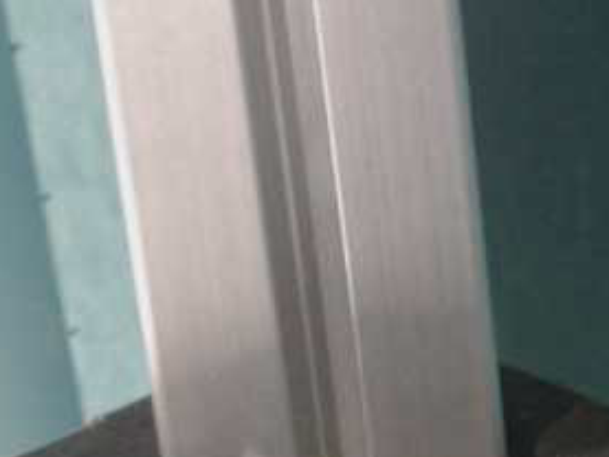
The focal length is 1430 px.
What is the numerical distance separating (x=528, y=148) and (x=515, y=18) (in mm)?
16

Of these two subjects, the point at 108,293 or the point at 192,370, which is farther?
the point at 108,293

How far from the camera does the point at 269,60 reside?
4.52 inches

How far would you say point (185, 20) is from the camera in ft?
0.373

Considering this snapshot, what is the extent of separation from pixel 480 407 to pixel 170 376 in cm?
2.6

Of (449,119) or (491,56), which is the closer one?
(449,119)

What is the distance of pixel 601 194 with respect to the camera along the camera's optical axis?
18.0 cm

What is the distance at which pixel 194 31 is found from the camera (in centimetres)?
11.4

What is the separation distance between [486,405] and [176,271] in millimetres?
28

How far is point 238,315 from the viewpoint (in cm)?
11.6

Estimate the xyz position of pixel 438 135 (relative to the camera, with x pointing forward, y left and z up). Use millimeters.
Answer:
(115, -11, 7)

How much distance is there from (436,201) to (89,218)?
85 millimetres

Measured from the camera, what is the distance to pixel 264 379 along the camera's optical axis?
0.116 metres

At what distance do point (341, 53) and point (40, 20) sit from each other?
8.1cm

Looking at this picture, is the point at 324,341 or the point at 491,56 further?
the point at 491,56

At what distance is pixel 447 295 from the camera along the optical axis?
11.6cm

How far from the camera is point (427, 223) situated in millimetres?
116

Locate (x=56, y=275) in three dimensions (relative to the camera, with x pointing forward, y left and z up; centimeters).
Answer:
(19.4, 3.3, -0.6)

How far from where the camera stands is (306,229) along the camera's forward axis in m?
0.117

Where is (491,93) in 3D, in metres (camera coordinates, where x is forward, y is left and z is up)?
(0.178, -0.023, 0.017)
